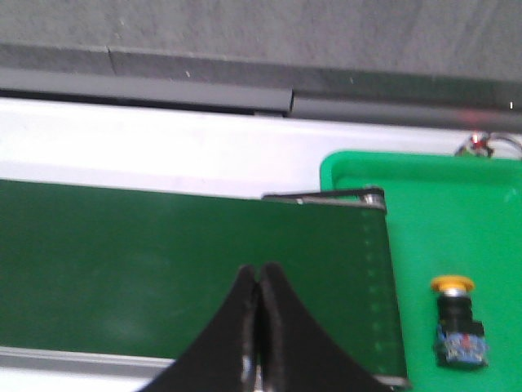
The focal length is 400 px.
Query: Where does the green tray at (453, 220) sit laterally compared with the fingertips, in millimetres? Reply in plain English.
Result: I'd say 213 mm right.
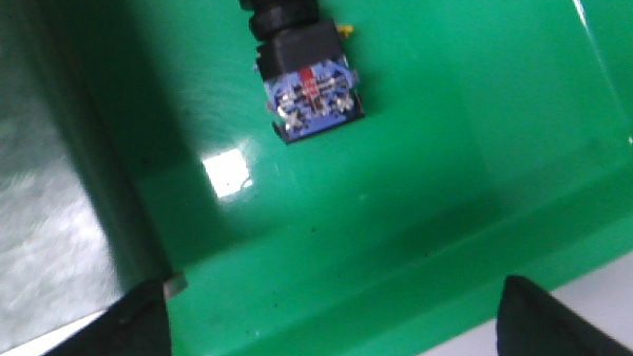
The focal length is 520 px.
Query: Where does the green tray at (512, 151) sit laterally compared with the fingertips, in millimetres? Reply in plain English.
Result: I'd say 78 mm right.
